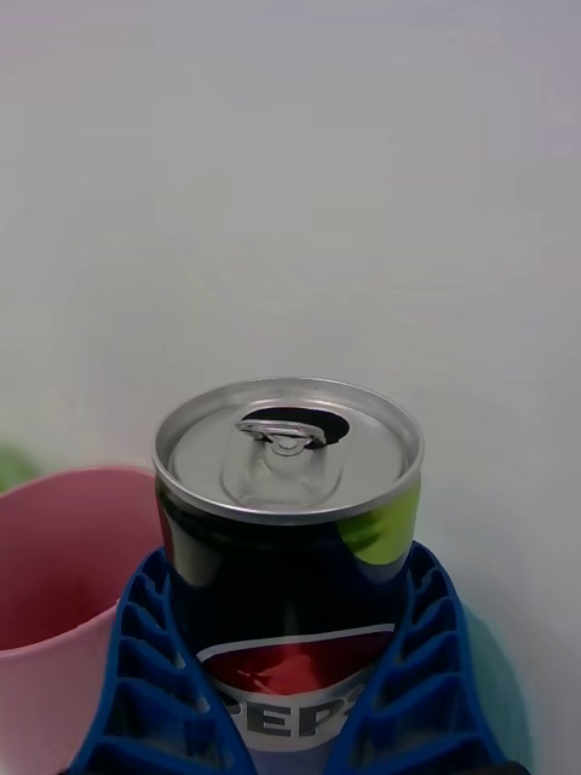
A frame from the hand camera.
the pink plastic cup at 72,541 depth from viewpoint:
15.3in
